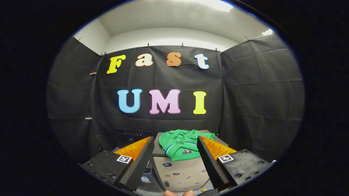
### Relative to the camera, is the crumpled green shirt seen at (181, 145) farther off than pixel (217, 119)? Reply YES or NO.
NO.

### For pixel (191, 166) and pixel (215, 117), which is farther from the camera?
In terms of distance to the camera, between pixel (191, 166) and pixel (215, 117) the larger belongs to pixel (215, 117).

### What is the true 3D distance from the crumpled green shirt seen at (181, 145) to pixel (217, 119)? Use meters.
Measured in 3D, the distance from the crumpled green shirt seen at (181, 145) to pixel (217, 119) is 0.841m.

